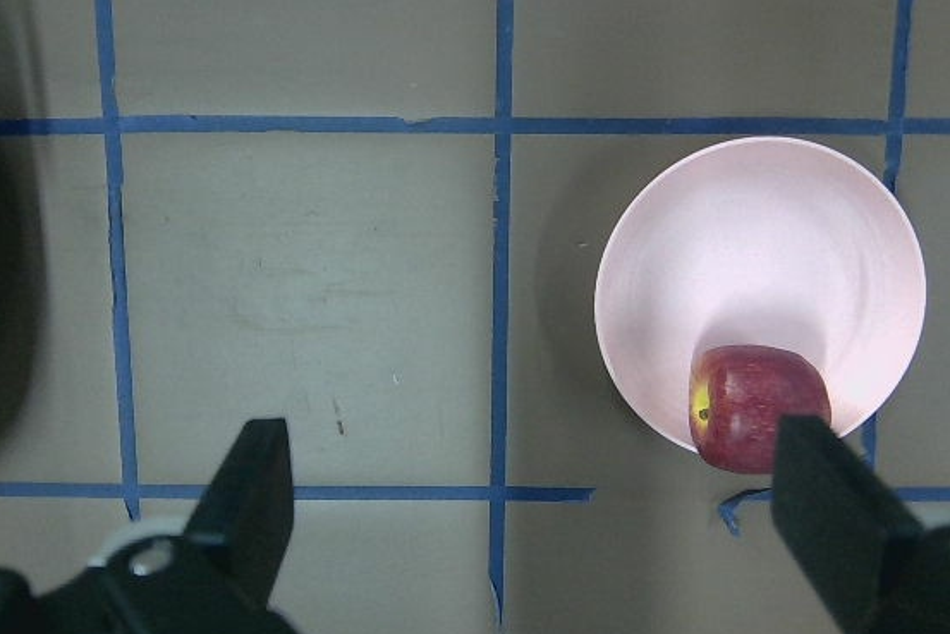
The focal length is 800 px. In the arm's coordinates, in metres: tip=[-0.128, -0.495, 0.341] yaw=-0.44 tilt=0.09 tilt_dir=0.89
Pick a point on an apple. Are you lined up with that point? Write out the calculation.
Apple: pixel (746, 385)
Going straight down, the gripper lands at: (492, 238)
Offset right in the picture ~ 0.137 m
Offset up in the picture ~ -0.076 m
Picture right, in the arm's axes = (cos(yaw), sin(yaw)) = (cos(-0.44), sin(-0.44)) = (0.905, -0.426)
Picture up, in the arm's axes = (-sin(yaw), cos(yaw)) = (0.426, 0.905)
Move = offset right * picture right + offset up * picture up = 0.137 * (0.905, -0.426) + (-0.076) * (0.426, 0.905) = (0.092, -0.127) m
Target = tip + move = (-0.128, -0.495) + (0.092, -0.127) = (-0.036, -0.622) m
Length of the move = sqrt(0.092**2 + (-0.127)**2) = 0.157 m
Lined up (within 0.02 m)? 0.157 >= 0.02, so no
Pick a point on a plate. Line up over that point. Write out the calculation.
Plate: pixel (770, 243)
Going straight down, the gripper lands at: (492, 238)
Offset right in the picture ~ 0.172 m
Offset up in the picture ~ -0.005 m
Picture right, in the arm's axes = (cos(yaw), sin(yaw)) = (cos(-0.44), sin(-0.44)) = (0.905, -0.426)
Picture up, in the arm's axes = (-sin(yaw), cos(yaw)) = (0.426, 0.905)
Move = offset right * picture right + offset up * picture up = 0.172 * (0.905, -0.426) + (-0.005) * (0.426, 0.905) = (0.154, -0.078) m
Target = tip + move = (-0.128, -0.495) + (0.154, -0.078) = (0.026, -0.573) m
Length of the move = sqrt(0.154**2 + (-0.078)**2) = 0.173 m
Lined up already (within 0.02 m)? 0.173 >= 0.02, so no
